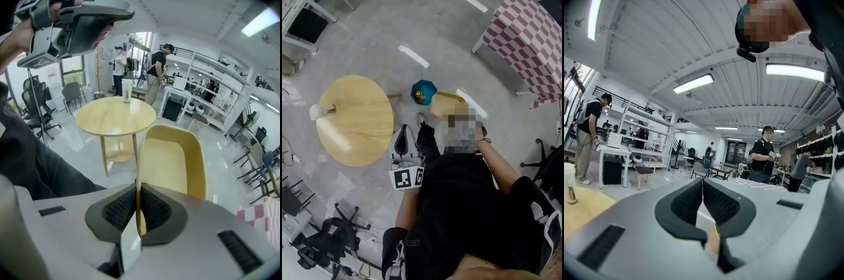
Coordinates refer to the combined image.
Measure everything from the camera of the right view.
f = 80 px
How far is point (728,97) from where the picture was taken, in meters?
2.52 meters.

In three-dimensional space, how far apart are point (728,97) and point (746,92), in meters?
0.63 meters.

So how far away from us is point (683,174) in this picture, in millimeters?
3233 millimeters.

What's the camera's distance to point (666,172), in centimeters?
287 centimeters.

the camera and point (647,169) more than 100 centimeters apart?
Yes.

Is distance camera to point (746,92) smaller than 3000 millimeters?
Yes.

